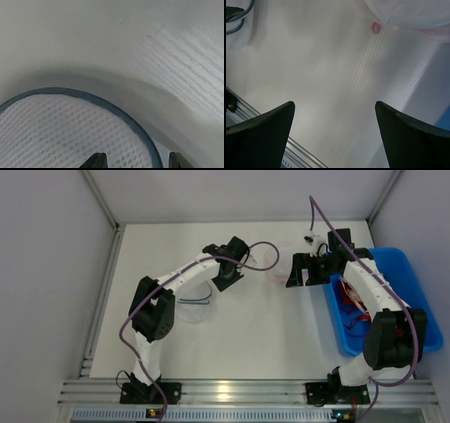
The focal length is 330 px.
Now find how far the spot at pixel (17, 13) is from the bag at (55, 159).

about 97 mm

Tell me how far into the scene the bag at (55, 159) sits, measured from the camera.

about 218 mm

Depth estimate for the spot at pixel (17, 13), please.

about 218 mm

Find the distance between the spot at pixel (128, 97) and the spot at pixel (164, 148).

about 47 mm

Tell me how far into the scene the spot at pixel (72, 150) sits, measured from the camera.

about 213 mm

Along the viewing direction, how far away is the spot at pixel (164, 148)?

about 231 mm

